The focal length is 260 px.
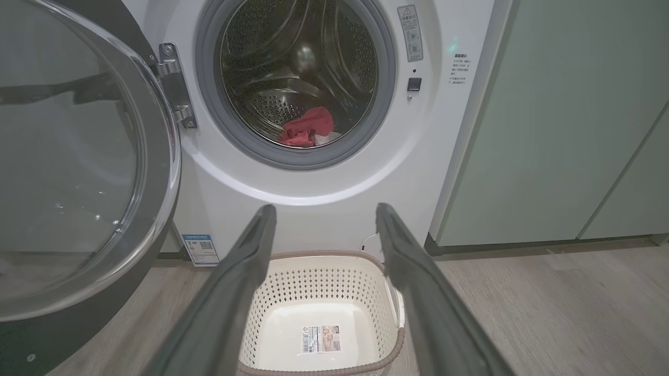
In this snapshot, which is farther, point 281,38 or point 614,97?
point 281,38

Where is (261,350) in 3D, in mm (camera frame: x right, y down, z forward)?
(-149, 355, 528)

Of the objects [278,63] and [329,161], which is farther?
[278,63]

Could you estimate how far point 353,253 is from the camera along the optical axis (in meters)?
0.566

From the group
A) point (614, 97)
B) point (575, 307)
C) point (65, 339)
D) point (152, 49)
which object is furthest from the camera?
point (575, 307)

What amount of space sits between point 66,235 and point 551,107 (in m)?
0.756

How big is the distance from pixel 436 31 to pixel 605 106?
0.400 meters

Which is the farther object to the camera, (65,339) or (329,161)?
(329,161)

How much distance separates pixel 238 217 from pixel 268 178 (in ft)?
0.405

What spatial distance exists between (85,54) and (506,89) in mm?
594

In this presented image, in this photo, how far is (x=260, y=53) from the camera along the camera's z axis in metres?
0.744

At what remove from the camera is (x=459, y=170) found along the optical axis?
1.819 ft

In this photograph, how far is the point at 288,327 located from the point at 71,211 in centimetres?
46.4

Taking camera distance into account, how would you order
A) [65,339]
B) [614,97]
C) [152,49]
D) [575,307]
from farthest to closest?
[575,307], [614,97], [152,49], [65,339]

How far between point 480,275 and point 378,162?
1.519ft

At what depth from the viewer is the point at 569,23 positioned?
1.297 ft

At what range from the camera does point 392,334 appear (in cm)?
44.4

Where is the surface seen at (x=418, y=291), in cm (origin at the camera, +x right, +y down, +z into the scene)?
(2.4, 3.1, 7.2)

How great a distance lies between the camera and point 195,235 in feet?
2.036

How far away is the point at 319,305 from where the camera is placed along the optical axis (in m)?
0.616

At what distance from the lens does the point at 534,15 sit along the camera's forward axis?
1.271 ft

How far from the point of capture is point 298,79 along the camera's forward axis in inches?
31.96

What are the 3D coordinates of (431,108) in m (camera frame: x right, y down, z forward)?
(0.175, -0.129, 0.460)
